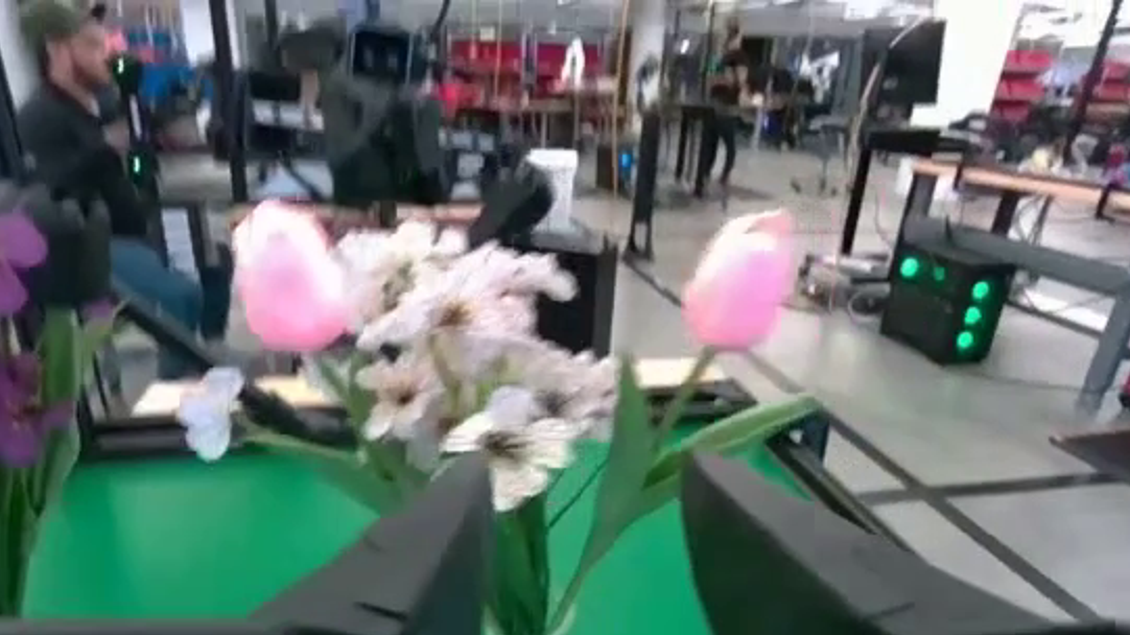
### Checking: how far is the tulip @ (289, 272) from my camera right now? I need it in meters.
0.207m

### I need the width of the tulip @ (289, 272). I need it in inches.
1.3in

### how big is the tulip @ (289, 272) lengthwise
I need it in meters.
0.048m

